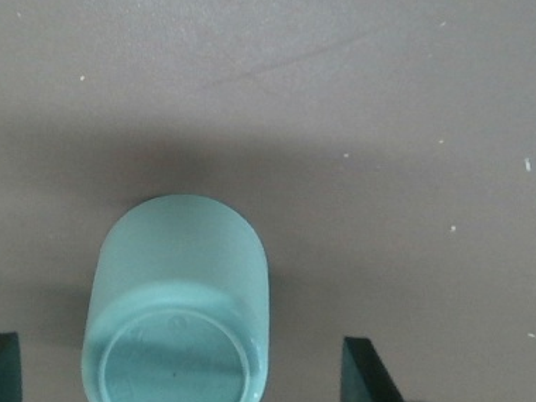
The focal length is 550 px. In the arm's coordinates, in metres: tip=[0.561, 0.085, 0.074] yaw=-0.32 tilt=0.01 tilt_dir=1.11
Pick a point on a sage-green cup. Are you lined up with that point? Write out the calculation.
Sage-green cup: at (175, 340)
Spot straight below the gripper: (186, 350)
Gap right in the image ~ -0.003 m
Gap up in the image ~ 0.004 m
Image right, in the arm's axes = (cos(yaw), sin(yaw)) = (cos(-0.32), sin(-0.32)) = (0.949, -0.315)
Image up, in the arm's axes = (-sin(yaw), cos(yaw)) = (0.315, 0.949)
Move = gap right * image right + gap up * image up = -0.003 * (0.949, -0.315) + 0.004 * (0.315, 0.949) = (-0.002, 0.005) m
Goal = tip + move = (0.561, 0.085) + (-0.002, 0.005) = (0.559, 0.090) m
Length of the move = sqrt((-0.002)**2 + 0.005**2) = 0.005 m
Lined up (within 0.02 m)? 0.005 < 0.02, so yes
